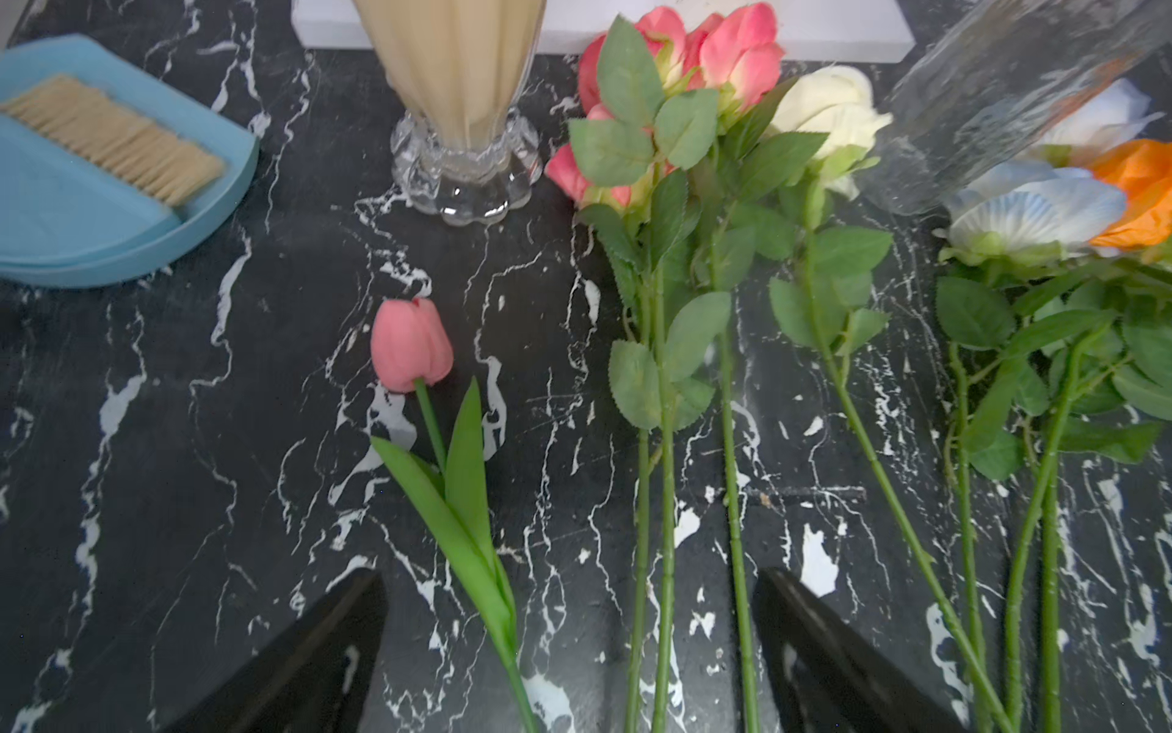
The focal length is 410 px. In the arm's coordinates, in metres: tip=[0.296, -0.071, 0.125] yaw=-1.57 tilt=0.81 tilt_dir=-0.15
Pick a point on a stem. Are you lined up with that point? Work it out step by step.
Stem: at (421, 385)
Spot straight below the gripper: (536, 546)
Gap right in the image ~ -0.059 m
Gap up in the image ~ 0.069 m
Image right, in the arm's axes = (cos(yaw), sin(yaw)) = (cos(-1.57), sin(-1.57)) = (0.001, -1.000)
Image up, in the arm's axes = (-sin(yaw), cos(yaw)) = (1.000, 0.001)
Move = gap right * image right + gap up * image up = -0.059 * (0.001, -1.000) + 0.069 * (1.000, 0.001) = (0.069, 0.059) m
New position = tip + move = (0.296, -0.071) + (0.069, 0.059) = (0.365, -0.012) m
Distance to move = sqrt(0.069**2 + 0.059**2) = 0.091 m
Lined up (within 0.02 m)? 0.091 >= 0.02, so no
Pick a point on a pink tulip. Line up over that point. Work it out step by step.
Pink tulip: at (409, 339)
Spot straight below the gripper: (536, 546)
Gap right in the image ~ -0.064 m
Gap up in the image ~ 0.086 m
Image right, in the arm's axes = (cos(yaw), sin(yaw)) = (cos(-1.57), sin(-1.57)) = (0.001, -1.000)
Image up, in the arm's axes = (-sin(yaw), cos(yaw)) = (1.000, 0.001)
Move = gap right * image right + gap up * image up = -0.064 * (0.001, -1.000) + 0.086 * (1.000, 0.001) = (0.086, 0.064) m
New position = tip + move = (0.296, -0.071) + (0.086, 0.064) = (0.382, -0.007) m
Distance to move = sqrt(0.086**2 + 0.064**2) = 0.107 m
Lined up before the move (within 0.02 m)? 0.107 >= 0.02, so no
